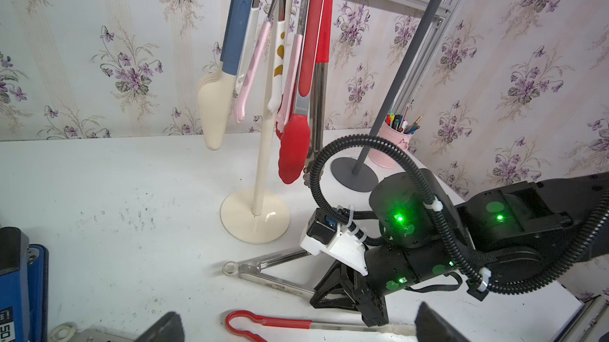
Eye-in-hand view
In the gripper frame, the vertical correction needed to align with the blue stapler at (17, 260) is 5 inches down.
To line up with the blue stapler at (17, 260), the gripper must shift left.
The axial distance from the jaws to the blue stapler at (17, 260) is 6 inches.
